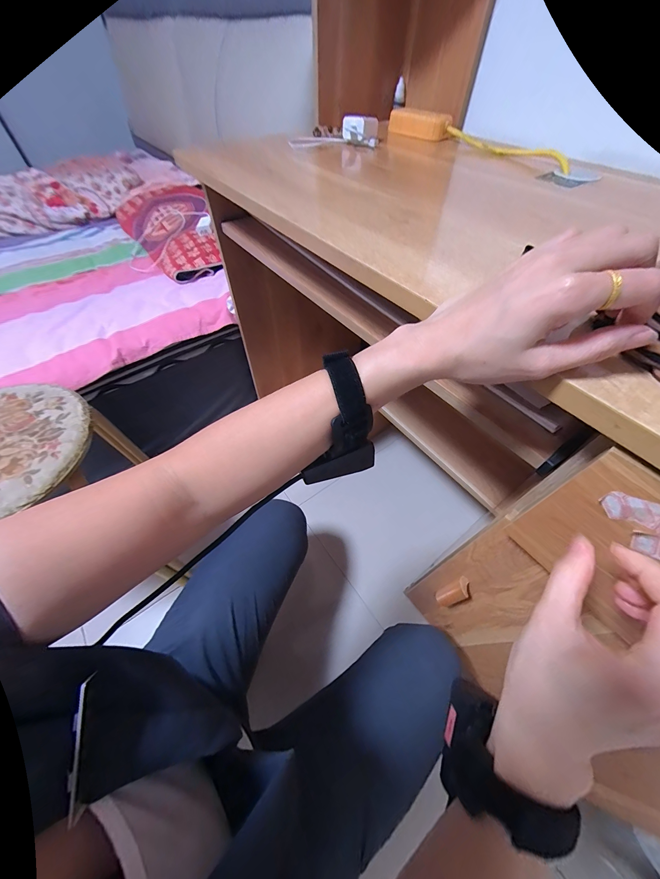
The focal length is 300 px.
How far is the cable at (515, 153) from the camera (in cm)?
52.2
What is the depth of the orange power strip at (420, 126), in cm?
59.9
